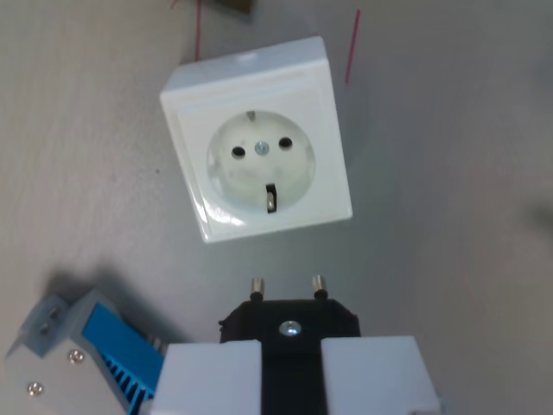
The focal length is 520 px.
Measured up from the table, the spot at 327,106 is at 5 cm.
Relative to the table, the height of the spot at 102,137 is 0 cm.
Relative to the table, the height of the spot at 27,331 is 3 cm.
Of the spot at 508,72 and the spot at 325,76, the spot at 325,76 is higher.
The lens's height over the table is 23 cm.
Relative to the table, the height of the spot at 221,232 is 5 cm.
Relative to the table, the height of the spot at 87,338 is 3 cm.
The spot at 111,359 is 3 cm above the table.
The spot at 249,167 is 4 cm above the table.
